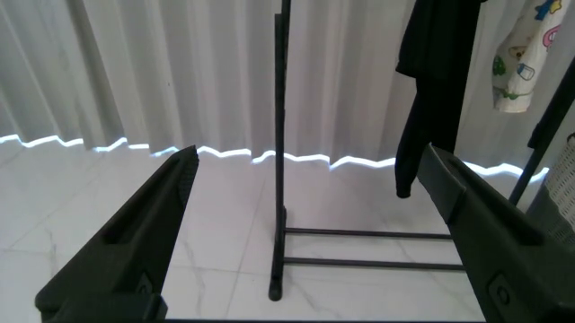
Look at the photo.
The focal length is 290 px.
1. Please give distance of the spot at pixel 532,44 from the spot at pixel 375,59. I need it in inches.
My estimate is 29.3 inches.
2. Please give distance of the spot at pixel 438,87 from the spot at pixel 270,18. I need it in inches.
My estimate is 33.7 inches.
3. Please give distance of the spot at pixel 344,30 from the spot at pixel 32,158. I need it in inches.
My estimate is 64.3 inches.
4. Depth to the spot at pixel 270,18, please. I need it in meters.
Roughly 1.266 meters.
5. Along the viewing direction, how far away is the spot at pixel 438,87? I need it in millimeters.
About 672 millimeters.
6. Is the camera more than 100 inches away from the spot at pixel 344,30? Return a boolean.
False
